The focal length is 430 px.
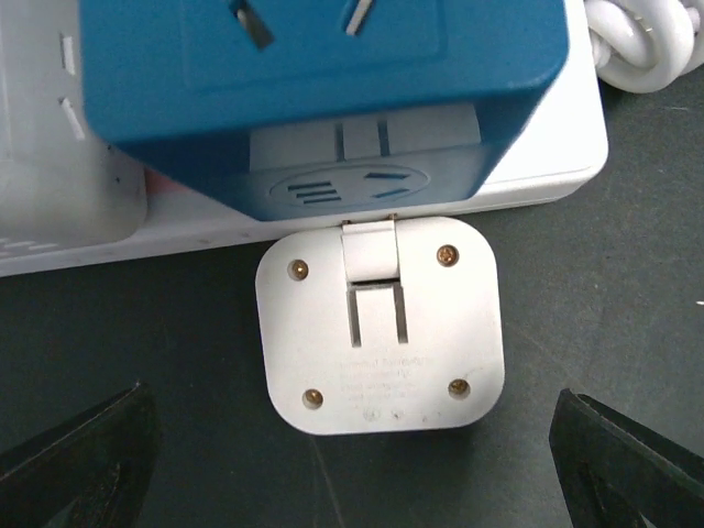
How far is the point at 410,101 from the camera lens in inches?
1.95

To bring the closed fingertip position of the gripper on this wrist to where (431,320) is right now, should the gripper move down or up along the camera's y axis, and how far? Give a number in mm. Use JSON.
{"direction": "up", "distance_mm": 19}

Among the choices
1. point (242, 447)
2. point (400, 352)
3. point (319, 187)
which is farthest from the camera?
point (242, 447)

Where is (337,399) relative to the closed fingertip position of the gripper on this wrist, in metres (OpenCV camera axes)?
(-0.005, 0.003, 0.023)

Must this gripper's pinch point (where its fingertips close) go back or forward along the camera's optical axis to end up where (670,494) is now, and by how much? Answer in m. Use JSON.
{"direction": "back", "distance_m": 0.035}

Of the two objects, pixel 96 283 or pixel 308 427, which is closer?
pixel 308 427

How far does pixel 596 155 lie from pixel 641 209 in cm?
4.1

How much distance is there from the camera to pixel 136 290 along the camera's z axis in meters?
0.143

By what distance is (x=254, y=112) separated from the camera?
0.051m

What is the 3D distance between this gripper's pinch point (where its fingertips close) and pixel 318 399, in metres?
0.029

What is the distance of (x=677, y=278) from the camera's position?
0.417 ft

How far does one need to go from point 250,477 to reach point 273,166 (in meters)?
0.109

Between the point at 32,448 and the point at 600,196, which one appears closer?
the point at 32,448

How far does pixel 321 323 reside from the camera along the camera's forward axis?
0.388 feet

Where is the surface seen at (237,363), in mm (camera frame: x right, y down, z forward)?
(-37, 31, 138)

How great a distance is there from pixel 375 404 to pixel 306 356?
0.023 meters

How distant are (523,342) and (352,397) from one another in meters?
0.055

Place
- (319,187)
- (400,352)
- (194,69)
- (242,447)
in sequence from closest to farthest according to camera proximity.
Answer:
(194,69), (319,187), (400,352), (242,447)

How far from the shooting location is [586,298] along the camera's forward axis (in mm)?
129

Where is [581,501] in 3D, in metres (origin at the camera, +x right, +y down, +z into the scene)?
(0.044, 0.045, 0.082)

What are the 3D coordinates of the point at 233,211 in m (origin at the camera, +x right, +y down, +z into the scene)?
(-0.031, -0.015, 0.113)

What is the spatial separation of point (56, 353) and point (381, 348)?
11.2 cm

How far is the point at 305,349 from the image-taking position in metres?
0.119

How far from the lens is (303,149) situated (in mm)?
60

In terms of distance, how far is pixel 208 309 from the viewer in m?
0.140

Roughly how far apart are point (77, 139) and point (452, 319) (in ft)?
0.313

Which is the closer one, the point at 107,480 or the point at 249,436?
the point at 107,480
